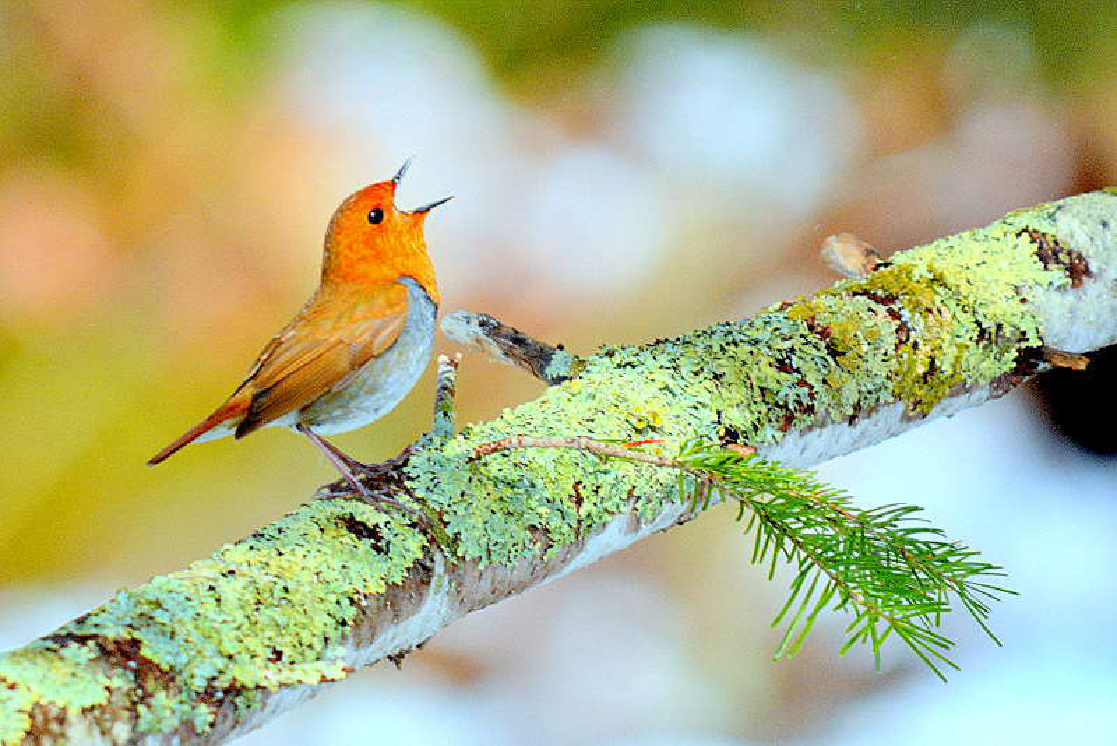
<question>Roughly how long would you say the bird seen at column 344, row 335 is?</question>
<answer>0.143 m</answer>
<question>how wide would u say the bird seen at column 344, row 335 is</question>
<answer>0.049 m</answer>
